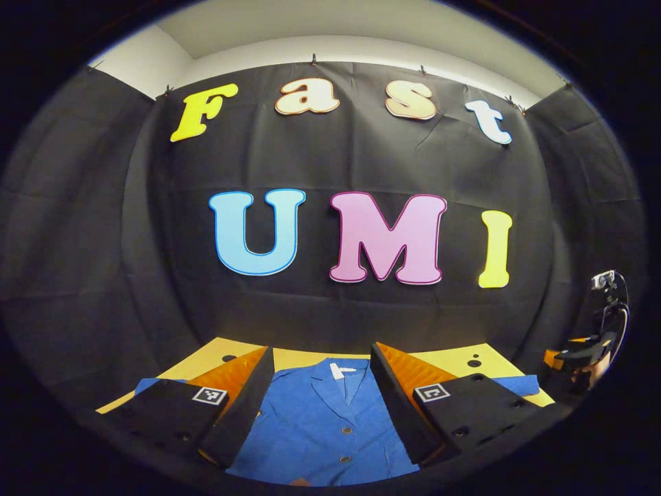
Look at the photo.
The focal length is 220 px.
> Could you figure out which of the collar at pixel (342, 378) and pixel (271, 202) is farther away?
I think pixel (271, 202).
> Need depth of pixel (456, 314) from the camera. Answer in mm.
About 664 mm from the camera.
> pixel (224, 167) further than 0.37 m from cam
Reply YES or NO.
YES
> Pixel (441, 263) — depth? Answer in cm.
Roughly 65.3 cm from the viewpoint.
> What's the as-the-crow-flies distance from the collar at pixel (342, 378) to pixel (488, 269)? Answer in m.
Roughly 0.646 m.
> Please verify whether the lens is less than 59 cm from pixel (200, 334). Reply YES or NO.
NO
